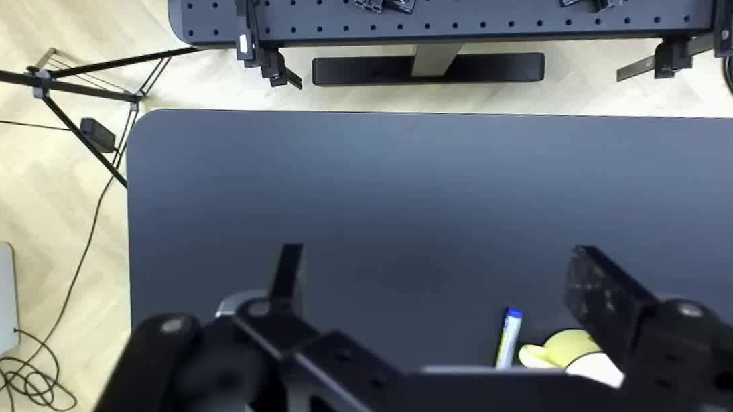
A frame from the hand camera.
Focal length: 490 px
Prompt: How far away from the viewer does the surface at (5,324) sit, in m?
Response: Depth: 1.436 metres.

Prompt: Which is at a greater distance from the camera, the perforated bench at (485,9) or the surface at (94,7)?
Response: The surface at (94,7) sits farther back.

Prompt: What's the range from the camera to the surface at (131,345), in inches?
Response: Approximately 3.9 inches.

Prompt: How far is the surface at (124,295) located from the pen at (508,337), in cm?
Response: That's roughly 122.7 centimetres.

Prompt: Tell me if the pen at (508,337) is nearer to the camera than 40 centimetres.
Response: Nope.

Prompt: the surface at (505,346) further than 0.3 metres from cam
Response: Yep.

